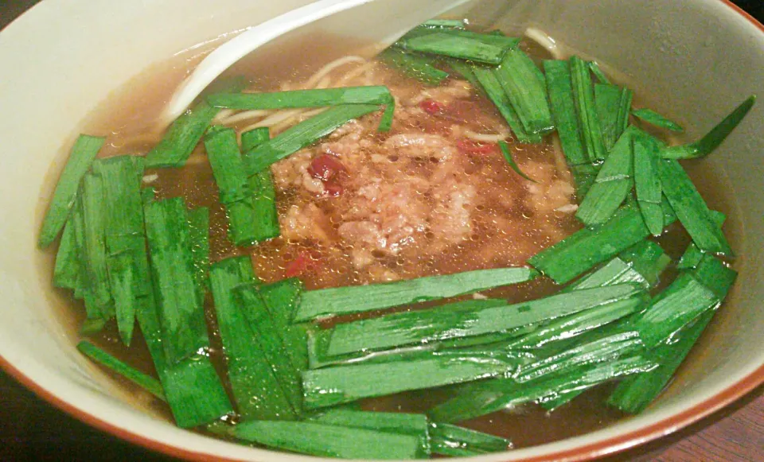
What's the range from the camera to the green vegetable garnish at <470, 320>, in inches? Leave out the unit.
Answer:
6.0
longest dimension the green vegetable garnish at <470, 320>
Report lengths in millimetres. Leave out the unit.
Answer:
70
